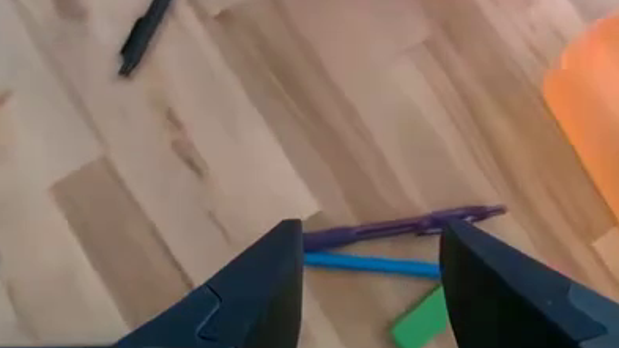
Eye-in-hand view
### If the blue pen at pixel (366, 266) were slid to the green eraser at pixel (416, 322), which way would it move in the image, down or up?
down

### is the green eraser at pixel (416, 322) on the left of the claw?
no

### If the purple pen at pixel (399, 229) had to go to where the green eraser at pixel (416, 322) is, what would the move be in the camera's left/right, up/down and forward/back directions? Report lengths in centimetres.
0.9 centimeters to the right; 5.4 centimeters down; 1.2 centimeters back

